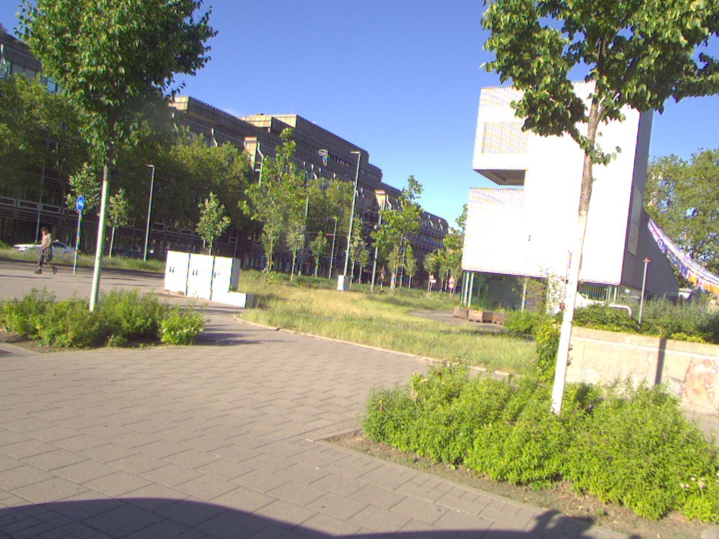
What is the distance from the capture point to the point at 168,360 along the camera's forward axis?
7.67m

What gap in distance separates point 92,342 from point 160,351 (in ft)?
2.77

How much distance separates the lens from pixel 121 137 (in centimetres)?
922

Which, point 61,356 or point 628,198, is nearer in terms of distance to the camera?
point 61,356

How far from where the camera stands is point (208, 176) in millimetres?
78417

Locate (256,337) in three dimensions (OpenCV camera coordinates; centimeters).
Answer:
(-181, 118, 1051)

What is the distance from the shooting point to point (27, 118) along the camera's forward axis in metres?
60.1

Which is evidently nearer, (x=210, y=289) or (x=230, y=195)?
(x=210, y=289)

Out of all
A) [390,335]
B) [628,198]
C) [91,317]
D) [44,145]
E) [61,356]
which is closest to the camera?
[61,356]

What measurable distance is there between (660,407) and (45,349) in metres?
7.29

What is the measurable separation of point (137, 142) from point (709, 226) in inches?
2657

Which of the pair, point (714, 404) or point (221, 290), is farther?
point (221, 290)

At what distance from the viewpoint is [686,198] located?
6362cm

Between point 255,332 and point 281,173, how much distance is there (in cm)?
1598

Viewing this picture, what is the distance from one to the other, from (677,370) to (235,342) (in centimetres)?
681

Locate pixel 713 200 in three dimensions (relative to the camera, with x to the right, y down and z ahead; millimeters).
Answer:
(43175, -8141, 67664)

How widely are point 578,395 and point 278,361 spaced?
4224mm

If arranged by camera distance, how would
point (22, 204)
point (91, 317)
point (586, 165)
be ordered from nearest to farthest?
point (586, 165) → point (91, 317) → point (22, 204)

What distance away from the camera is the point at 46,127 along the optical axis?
5830cm

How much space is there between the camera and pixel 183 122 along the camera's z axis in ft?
31.9

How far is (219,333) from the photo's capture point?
10.5m

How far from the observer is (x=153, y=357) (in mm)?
7810

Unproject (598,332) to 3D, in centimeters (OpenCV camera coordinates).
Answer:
(361, 91, 846)
